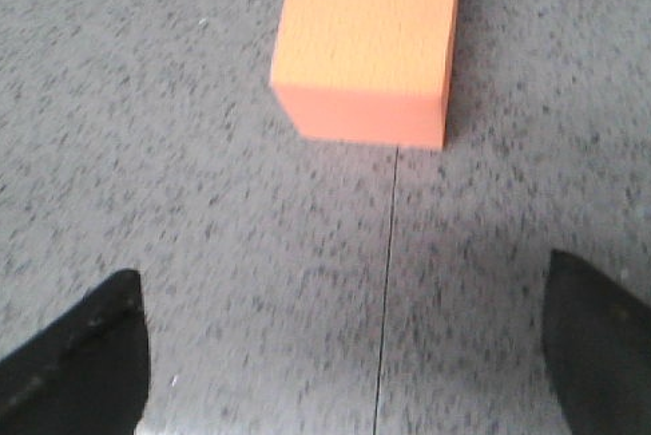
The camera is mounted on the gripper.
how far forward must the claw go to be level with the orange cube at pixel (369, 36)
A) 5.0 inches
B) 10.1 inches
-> A)
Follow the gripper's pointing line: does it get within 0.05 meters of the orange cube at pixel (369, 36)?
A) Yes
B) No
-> A)
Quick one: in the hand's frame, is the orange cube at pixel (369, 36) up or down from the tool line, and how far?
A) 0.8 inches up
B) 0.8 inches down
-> A)
